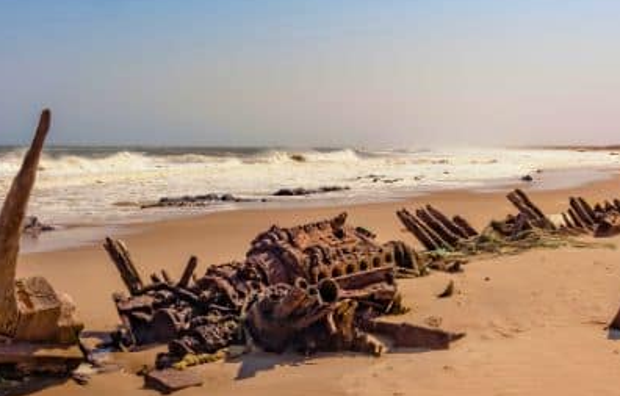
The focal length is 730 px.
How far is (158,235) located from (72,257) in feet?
10.7

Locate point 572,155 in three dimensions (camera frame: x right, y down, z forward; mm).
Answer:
(26711, -4215, 77714)

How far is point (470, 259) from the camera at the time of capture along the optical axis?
11342 millimetres

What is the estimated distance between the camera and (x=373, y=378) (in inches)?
239

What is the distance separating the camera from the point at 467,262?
11113 millimetres

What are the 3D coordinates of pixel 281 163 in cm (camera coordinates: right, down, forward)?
(-223, -258, 5587)

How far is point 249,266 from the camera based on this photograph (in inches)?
325

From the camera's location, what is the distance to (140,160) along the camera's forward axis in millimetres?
55912

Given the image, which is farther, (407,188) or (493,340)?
(407,188)

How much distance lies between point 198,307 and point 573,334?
3.87 m

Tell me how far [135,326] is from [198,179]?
2993 cm

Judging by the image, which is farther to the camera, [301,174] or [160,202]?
[301,174]

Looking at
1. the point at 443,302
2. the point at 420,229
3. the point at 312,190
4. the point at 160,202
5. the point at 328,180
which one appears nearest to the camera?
the point at 443,302

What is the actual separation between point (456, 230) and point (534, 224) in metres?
1.55

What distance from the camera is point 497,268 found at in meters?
10.4

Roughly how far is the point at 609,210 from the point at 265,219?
816 centimetres

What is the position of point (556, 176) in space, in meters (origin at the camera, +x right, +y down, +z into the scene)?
(12.62, -1.08, 38.92)

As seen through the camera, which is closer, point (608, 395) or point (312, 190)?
point (608, 395)

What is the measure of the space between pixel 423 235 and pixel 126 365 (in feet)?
20.5

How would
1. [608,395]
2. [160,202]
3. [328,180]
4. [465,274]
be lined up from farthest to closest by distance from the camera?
1. [328,180]
2. [160,202]
3. [465,274]
4. [608,395]

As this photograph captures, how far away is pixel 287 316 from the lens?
23.2 feet

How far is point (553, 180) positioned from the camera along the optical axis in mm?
34711

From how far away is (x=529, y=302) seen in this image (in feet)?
27.5
